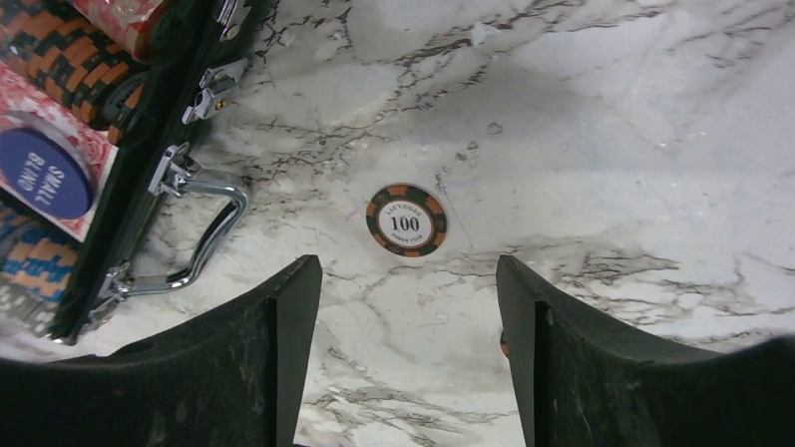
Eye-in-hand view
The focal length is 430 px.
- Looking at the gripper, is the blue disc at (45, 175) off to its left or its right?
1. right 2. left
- 2
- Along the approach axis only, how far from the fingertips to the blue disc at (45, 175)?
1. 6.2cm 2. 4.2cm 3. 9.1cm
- 1
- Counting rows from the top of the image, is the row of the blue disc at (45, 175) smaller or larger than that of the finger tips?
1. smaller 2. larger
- 1
